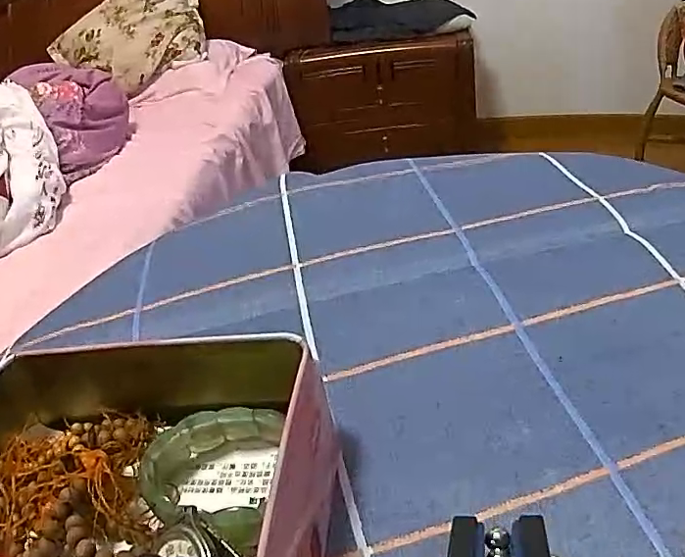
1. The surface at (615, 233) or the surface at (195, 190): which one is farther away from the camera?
The surface at (195, 190).
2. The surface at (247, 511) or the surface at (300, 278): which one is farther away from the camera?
The surface at (300, 278).
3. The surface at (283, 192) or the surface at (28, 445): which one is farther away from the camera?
The surface at (283, 192).
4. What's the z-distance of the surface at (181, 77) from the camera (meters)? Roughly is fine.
1.54 metres.
